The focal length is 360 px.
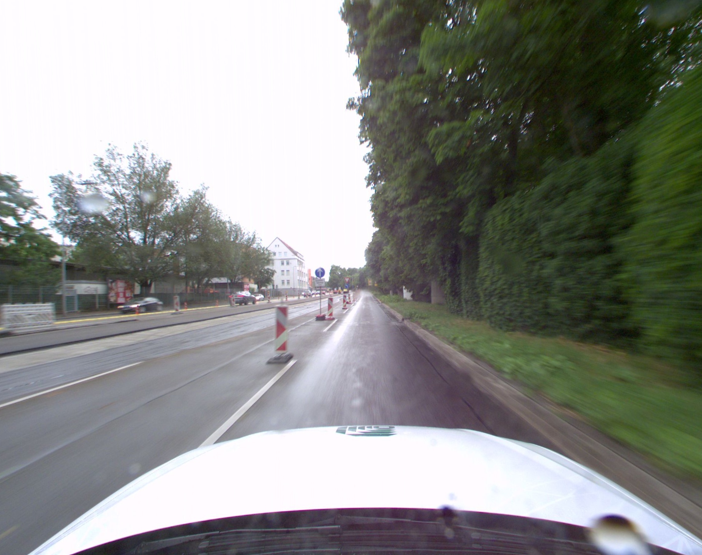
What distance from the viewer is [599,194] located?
7.43 m

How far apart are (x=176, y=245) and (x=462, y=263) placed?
39.9 m

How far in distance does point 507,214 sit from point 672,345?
248 inches

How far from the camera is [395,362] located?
7.89 m

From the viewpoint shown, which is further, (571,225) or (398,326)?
(398,326)

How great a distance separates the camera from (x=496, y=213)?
1102 cm

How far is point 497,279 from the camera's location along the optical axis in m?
11.0

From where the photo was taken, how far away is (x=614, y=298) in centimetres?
752

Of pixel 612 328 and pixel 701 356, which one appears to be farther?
pixel 612 328

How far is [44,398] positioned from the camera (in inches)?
217

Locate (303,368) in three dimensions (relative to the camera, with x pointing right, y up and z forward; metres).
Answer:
(-0.95, -1.84, 7.30)

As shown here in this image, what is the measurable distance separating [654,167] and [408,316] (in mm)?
14727

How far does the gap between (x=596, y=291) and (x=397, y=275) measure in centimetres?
3659

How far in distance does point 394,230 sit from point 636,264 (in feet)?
74.6

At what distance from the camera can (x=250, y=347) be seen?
1031cm

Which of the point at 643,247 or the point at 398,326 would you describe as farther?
the point at 398,326

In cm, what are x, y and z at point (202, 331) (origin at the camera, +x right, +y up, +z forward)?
(-624, -225, 1527)

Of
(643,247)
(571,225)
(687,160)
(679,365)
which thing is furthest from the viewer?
(571,225)

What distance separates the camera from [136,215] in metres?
41.0

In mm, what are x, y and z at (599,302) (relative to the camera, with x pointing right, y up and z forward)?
(5440, -545, 7674)

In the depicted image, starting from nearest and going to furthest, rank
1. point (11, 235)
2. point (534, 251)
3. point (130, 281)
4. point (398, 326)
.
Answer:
1. point (534, 251)
2. point (398, 326)
3. point (11, 235)
4. point (130, 281)

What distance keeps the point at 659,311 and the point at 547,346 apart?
10.8 feet

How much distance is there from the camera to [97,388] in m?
6.05
